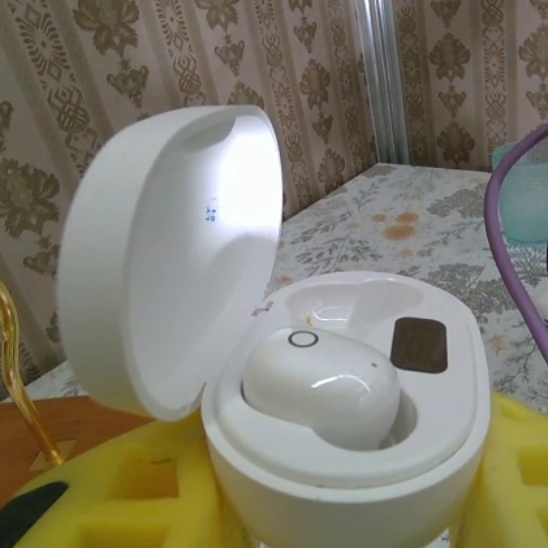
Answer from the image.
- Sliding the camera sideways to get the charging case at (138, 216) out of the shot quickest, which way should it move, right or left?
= right
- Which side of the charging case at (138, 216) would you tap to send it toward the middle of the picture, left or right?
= left
